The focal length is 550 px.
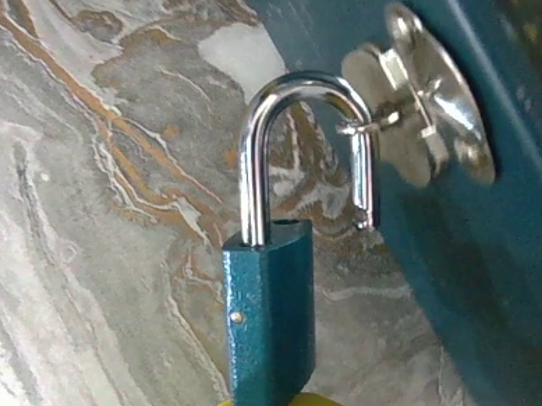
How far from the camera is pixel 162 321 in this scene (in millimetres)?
120

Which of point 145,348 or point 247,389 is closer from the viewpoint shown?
point 247,389

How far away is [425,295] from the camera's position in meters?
0.116

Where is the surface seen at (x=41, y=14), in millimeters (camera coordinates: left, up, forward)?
(50, 41, 118)

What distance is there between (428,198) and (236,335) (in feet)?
0.123

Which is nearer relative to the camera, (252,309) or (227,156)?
(252,309)

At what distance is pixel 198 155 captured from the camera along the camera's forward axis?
12.2 centimetres

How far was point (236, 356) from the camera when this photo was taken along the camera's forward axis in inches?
3.05

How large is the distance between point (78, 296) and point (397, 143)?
0.252 feet

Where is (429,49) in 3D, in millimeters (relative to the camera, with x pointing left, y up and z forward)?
(-18, 18, 63)

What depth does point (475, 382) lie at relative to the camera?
11.9 cm

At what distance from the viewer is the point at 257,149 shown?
7.9 centimetres

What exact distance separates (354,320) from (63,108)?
0.080 m

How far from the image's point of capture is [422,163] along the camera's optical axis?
76 mm

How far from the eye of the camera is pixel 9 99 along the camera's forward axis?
11.7 centimetres

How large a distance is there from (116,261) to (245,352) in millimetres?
52

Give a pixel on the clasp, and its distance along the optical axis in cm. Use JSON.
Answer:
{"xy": [422, 115], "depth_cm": 7.1}
